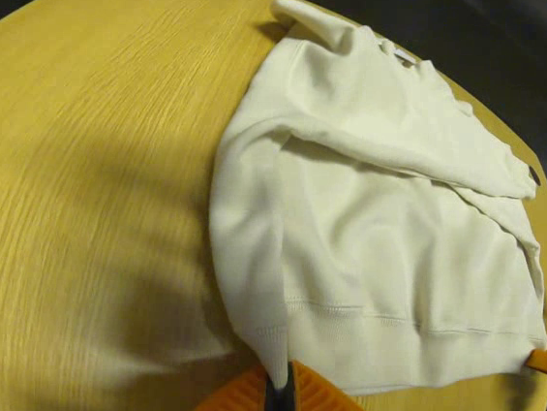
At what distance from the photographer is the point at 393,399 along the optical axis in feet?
0.522

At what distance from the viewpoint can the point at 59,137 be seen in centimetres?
16.6

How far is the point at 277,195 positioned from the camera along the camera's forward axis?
17.2 cm

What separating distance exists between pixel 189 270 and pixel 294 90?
17.8 cm

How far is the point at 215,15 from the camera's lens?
0.986 feet

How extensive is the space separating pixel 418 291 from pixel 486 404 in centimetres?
17.2

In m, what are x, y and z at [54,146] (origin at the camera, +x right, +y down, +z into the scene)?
(-0.141, -0.048, 0.162)

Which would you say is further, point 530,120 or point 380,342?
point 530,120

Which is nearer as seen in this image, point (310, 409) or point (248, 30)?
point (310, 409)

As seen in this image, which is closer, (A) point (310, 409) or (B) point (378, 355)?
(A) point (310, 409)

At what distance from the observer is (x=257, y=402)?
9.3 cm

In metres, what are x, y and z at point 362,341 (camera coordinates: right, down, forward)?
(0.052, 0.089, 0.159)

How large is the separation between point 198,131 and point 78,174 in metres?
0.086

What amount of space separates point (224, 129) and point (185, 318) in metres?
0.142

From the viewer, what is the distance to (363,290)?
0.180 m

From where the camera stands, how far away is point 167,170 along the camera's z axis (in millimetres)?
180

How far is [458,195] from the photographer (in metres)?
0.283

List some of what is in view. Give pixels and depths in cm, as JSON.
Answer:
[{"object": "sweatshirt", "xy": [376, 214], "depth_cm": 21.2}]
